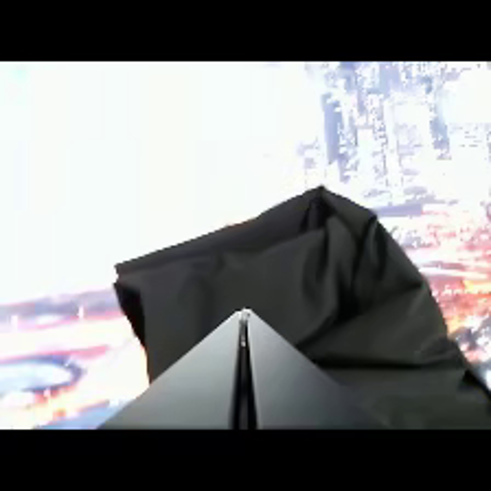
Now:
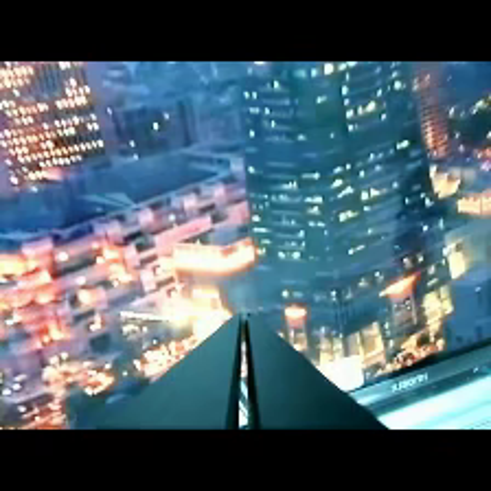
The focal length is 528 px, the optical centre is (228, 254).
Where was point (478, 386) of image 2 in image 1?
out of view
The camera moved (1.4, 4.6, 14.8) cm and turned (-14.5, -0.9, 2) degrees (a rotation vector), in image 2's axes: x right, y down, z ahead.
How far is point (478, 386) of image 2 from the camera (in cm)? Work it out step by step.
Match in image 1: out of view, so can't triangulate
Estimated depth ≈ 38.1 cm
